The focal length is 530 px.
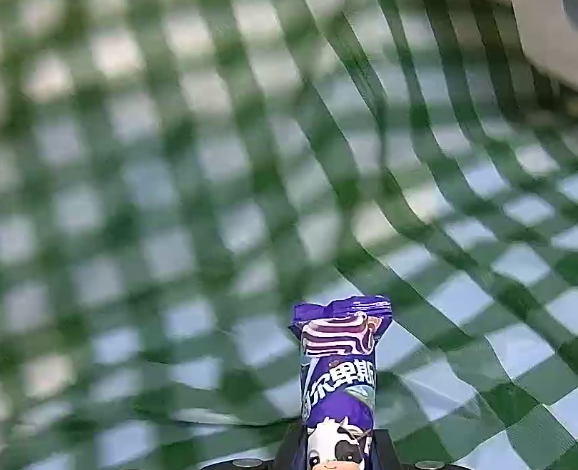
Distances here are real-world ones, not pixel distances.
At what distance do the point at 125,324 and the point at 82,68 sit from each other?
20.3cm

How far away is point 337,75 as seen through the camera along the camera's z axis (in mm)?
433

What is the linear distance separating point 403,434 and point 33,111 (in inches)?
13.80

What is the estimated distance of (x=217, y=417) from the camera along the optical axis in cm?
29.2

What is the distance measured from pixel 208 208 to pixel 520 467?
0.283m

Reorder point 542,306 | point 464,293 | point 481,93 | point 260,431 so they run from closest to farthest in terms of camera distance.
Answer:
1. point 260,431
2. point 542,306
3. point 464,293
4. point 481,93

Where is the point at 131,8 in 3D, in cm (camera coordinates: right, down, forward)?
(-13.0, -18.8, 39.8)

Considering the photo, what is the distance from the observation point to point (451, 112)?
47.9cm

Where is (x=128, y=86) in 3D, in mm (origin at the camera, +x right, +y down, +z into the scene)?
(-127, -120, 399)

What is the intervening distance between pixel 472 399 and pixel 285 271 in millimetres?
162

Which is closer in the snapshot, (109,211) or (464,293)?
(464,293)

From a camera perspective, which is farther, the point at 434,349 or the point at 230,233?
the point at 230,233

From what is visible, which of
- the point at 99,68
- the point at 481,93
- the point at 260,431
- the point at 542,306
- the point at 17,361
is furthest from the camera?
the point at 481,93

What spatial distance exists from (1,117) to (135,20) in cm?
13.0

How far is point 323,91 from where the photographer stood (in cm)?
42.8

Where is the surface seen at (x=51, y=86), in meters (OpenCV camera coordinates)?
(-0.187, -0.121, 0.381)

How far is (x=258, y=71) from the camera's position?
42.2 cm

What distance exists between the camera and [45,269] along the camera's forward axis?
377mm

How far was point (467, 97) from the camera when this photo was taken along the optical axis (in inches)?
19.20

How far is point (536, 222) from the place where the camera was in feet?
1.233

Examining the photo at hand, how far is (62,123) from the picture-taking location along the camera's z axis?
0.386 m

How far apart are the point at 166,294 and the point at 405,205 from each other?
200 millimetres
